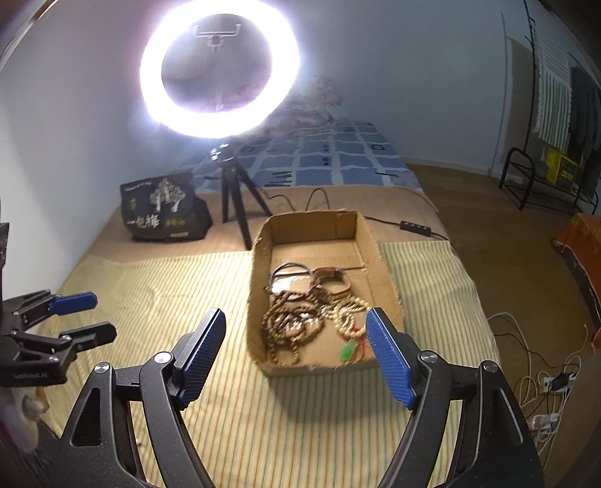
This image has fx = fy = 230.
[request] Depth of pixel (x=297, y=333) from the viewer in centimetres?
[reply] 27.8 cm
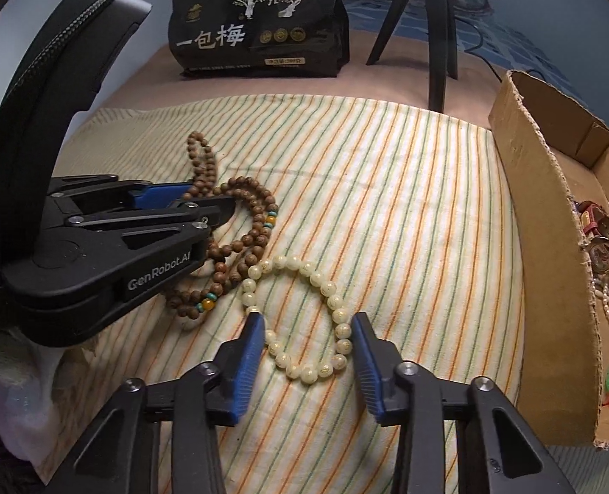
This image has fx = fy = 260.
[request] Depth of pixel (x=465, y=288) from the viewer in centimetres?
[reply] 11.9 cm
